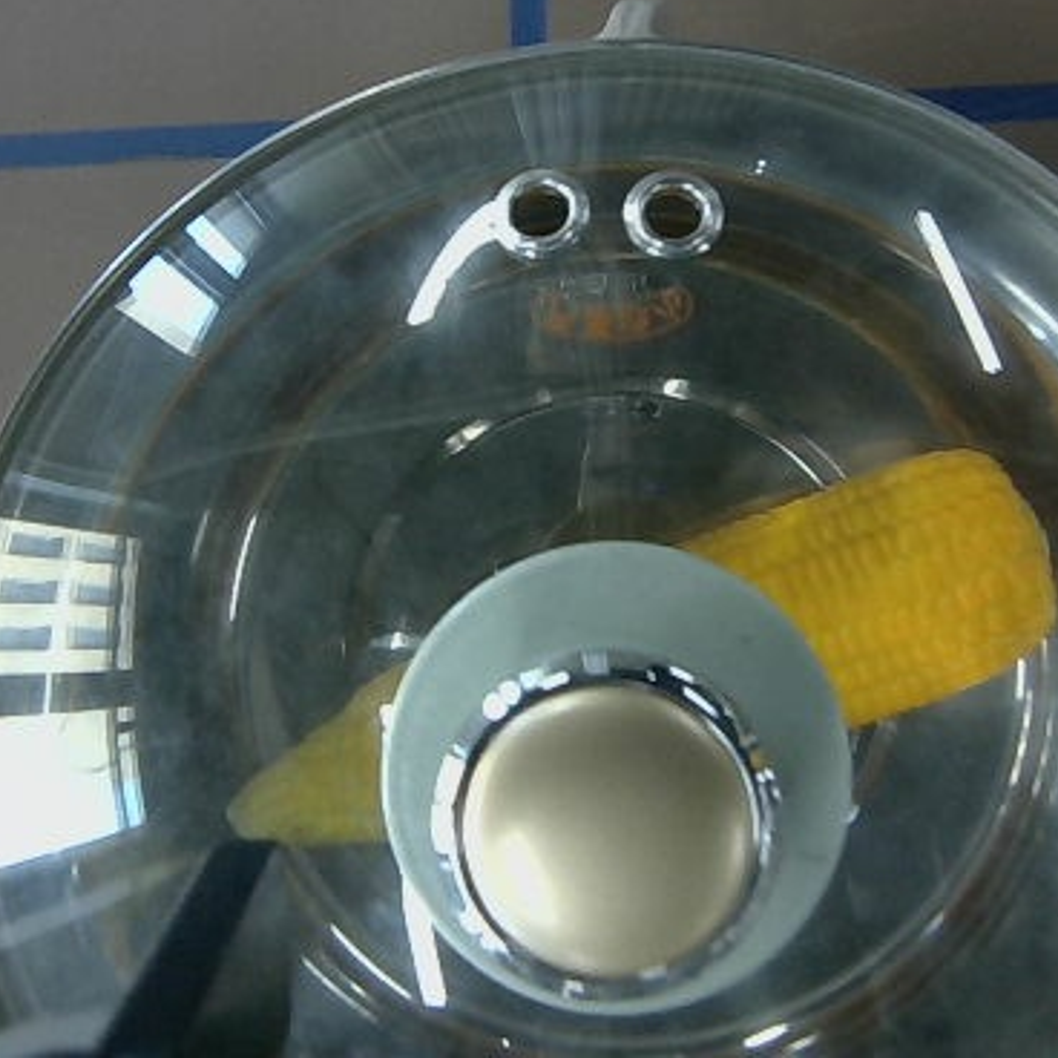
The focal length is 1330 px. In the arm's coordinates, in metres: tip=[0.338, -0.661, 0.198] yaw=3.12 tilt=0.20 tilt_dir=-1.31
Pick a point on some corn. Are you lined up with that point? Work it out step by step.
Corn: at (909, 570)
Where the gripper would land: (681, 842)
Offset right in the picture: about 0.047 m
Offset up in the picture: about 0.028 m
Picture right, in the arm's axes = (cos(yaw), sin(yaw)) = (cos(3.12), sin(3.12)) = (-1.000, 0.022)
Picture up, in the arm's axes = (-sin(yaw), cos(yaw)) = (-0.022, -1.000)
Move = offset right * picture right + offset up * picture up = 0.047 * (-1.000, 0.022) + 0.028 * (-0.022, -1.000) = (-0.048, -0.027) m
Target = tip + move = (0.338, -0.661) + (-0.048, -0.027) = (0.290, -0.688) m
Length of the move = sqrt((-0.048)^2 + (-0.027)^2) = 0.055 m
Lined up (within 0.02 m)? 0.055 >= 0.02, so no
